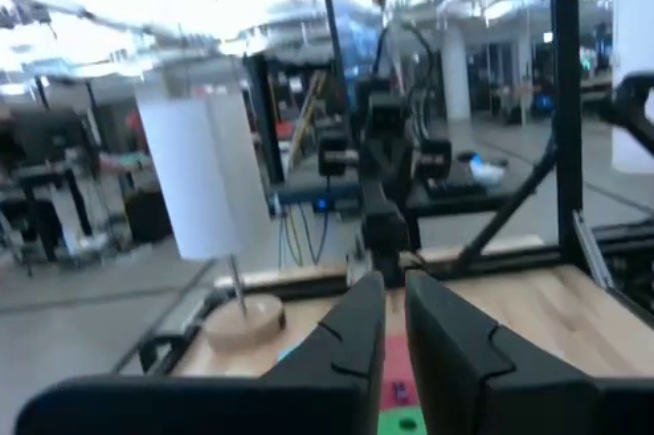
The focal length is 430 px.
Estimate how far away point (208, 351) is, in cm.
72.3
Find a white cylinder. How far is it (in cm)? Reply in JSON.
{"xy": [453, 49], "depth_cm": 491.0}
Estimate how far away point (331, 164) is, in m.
0.609
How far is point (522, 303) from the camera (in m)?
0.721
